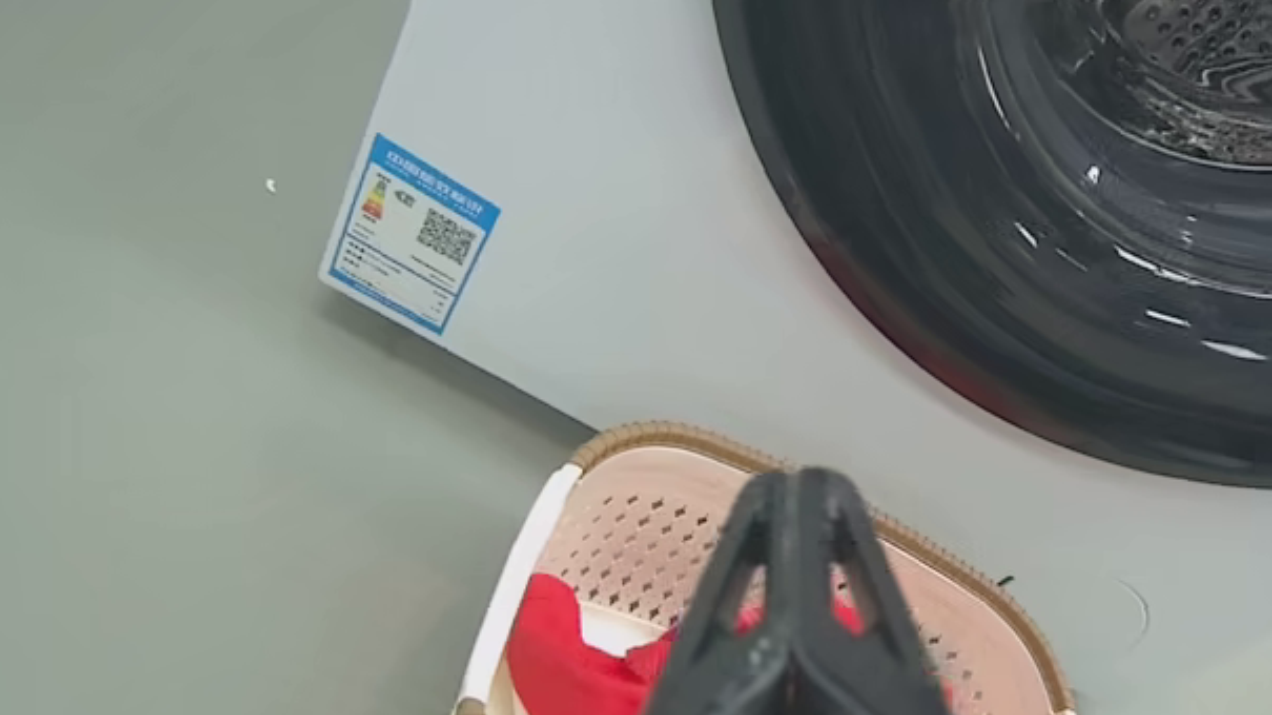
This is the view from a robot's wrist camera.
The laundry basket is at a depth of 21 inches.
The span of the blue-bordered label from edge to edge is 3 inches.
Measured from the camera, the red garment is 19 inches away.
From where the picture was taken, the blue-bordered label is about 21 inches away.
